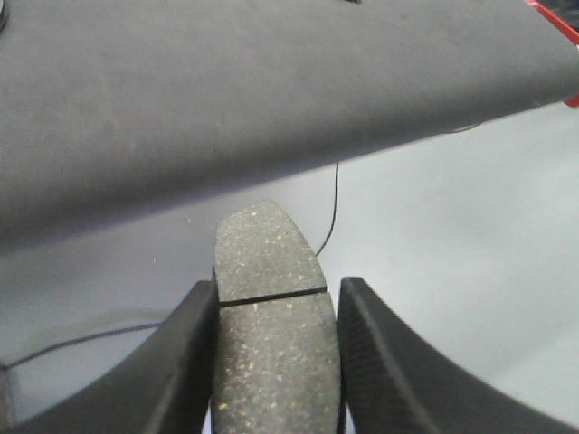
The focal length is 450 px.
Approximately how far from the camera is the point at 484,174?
1.482 meters

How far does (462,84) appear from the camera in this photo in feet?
2.058

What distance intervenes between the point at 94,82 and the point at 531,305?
121.3cm

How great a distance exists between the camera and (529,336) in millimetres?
1157

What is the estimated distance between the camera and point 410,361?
76 mm

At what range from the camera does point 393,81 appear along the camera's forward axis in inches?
23.54

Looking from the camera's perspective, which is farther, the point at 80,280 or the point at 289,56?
the point at 80,280

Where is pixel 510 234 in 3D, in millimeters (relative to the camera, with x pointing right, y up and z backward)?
(728, -114, -1416)

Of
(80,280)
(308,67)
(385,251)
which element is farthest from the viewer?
(385,251)

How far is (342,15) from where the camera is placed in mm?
673

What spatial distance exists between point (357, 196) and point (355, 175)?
0.092m

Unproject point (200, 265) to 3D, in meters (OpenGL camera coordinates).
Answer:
(-0.226, -0.193, -1.286)

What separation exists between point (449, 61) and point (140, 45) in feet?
1.404

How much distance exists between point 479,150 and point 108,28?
134.4 centimetres

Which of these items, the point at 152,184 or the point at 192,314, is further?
the point at 152,184

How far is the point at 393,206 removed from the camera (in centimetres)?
146.2

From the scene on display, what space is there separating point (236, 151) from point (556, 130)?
1.607 meters

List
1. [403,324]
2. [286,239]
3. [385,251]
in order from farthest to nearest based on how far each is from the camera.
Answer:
[385,251]
[286,239]
[403,324]

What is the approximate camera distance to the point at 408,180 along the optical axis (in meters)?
1.477

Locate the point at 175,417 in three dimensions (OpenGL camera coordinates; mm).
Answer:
(-16, -35, -71)

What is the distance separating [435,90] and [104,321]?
963 mm

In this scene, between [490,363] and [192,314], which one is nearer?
[192,314]

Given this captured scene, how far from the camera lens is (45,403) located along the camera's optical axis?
38.59 inches
